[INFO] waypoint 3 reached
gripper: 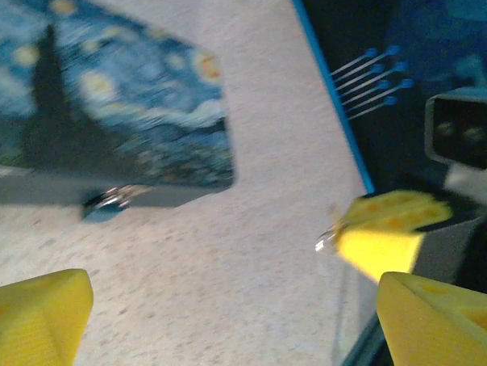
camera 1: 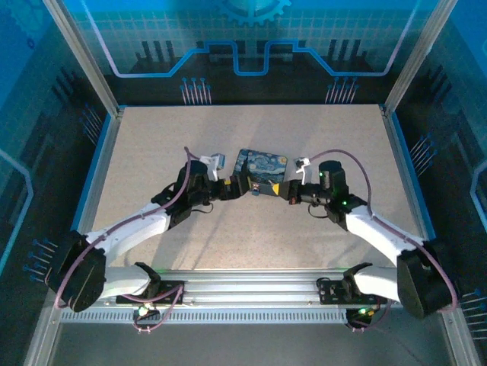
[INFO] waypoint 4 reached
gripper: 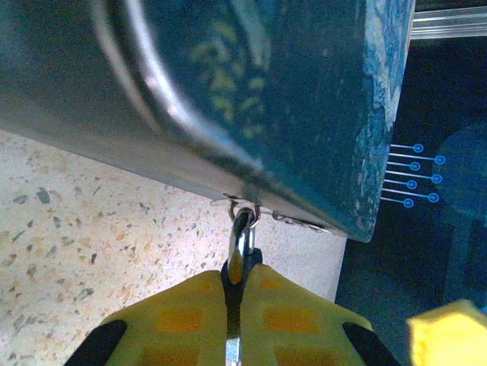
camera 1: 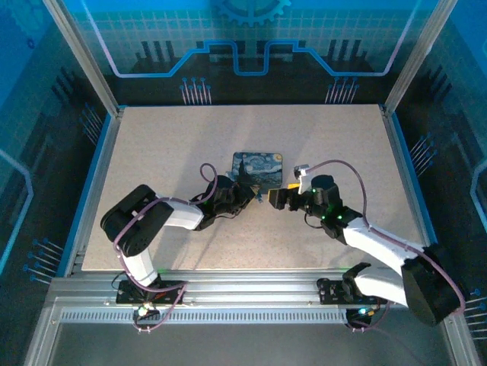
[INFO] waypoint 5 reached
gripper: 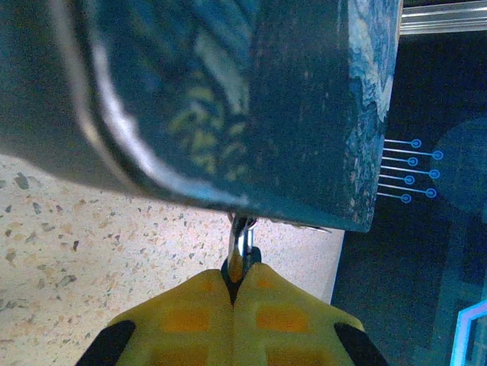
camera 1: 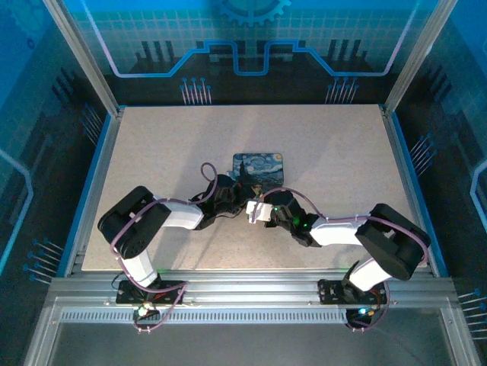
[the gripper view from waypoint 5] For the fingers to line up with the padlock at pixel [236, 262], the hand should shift 0.1 centimeters right.
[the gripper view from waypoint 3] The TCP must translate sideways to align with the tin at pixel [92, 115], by 8.5 centimeters left.
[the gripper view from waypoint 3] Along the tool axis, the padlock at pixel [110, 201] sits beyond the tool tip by 11.4 centimeters.
